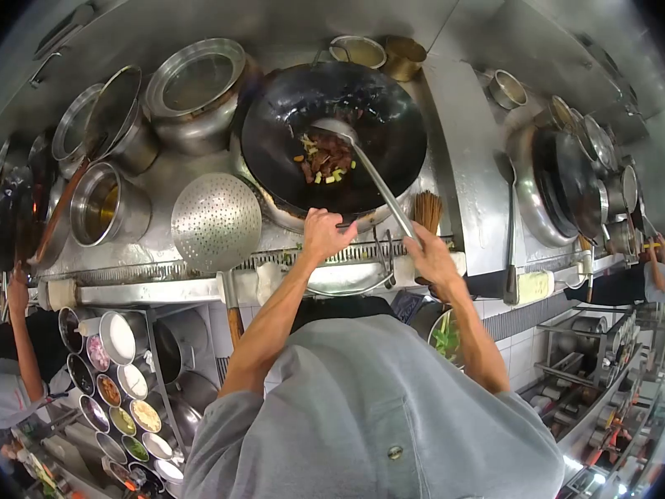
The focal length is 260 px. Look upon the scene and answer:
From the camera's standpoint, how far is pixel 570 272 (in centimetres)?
71.6

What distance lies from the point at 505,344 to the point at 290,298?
1.773 m

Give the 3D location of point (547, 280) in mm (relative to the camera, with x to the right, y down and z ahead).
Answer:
(814, 109, 705)

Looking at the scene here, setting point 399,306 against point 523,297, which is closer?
point 523,297

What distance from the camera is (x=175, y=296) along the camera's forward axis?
1.947ft

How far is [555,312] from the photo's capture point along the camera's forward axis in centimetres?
154.5

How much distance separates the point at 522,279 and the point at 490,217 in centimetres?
25.0

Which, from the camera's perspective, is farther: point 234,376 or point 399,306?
point 399,306

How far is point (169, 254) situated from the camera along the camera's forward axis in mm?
659

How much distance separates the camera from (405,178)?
0.574 meters

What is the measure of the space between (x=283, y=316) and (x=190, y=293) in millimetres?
337

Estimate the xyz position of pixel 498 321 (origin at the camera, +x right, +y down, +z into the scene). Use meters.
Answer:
(1.201, 0.515, 1.513)

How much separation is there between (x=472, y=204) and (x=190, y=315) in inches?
45.01

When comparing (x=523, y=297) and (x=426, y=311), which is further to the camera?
(x=426, y=311)

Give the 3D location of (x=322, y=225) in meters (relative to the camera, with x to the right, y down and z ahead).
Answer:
(-0.018, -0.046, 0.482)

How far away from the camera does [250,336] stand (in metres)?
0.370

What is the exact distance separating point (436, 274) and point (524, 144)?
0.768 meters

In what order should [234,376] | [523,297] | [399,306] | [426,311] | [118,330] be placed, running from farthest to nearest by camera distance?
[399,306], [426,311], [523,297], [118,330], [234,376]

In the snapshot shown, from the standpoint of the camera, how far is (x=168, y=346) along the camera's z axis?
103.6cm

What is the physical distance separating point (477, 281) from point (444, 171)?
47.4 cm

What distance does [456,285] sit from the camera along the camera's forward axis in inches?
15.15

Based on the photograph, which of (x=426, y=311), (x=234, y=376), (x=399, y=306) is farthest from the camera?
(x=399, y=306)

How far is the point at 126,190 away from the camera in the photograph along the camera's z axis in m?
0.495
